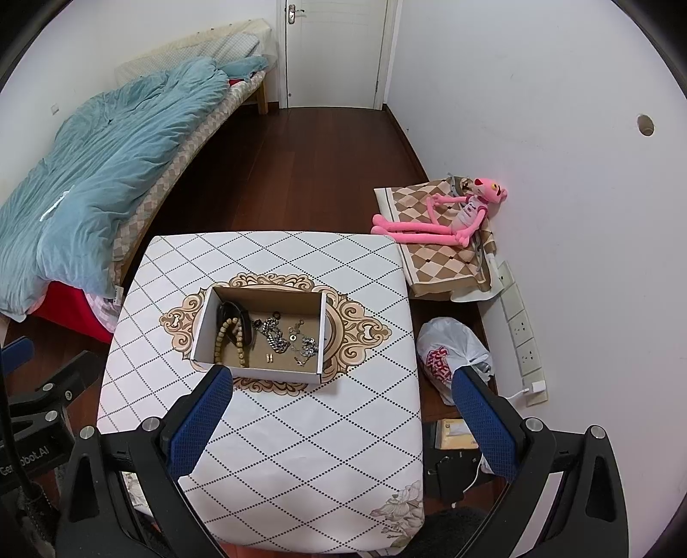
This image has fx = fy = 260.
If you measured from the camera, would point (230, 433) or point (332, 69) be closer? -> point (230, 433)
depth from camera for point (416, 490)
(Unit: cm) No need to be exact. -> 29 centimeters
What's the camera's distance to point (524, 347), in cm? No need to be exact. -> 61 centimeters
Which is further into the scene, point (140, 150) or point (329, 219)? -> point (329, 219)
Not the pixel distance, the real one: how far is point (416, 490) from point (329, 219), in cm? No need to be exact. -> 112 centimeters
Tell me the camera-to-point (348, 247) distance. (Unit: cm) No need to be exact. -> 52 centimeters
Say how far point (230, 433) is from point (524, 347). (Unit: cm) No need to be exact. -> 74 centimeters
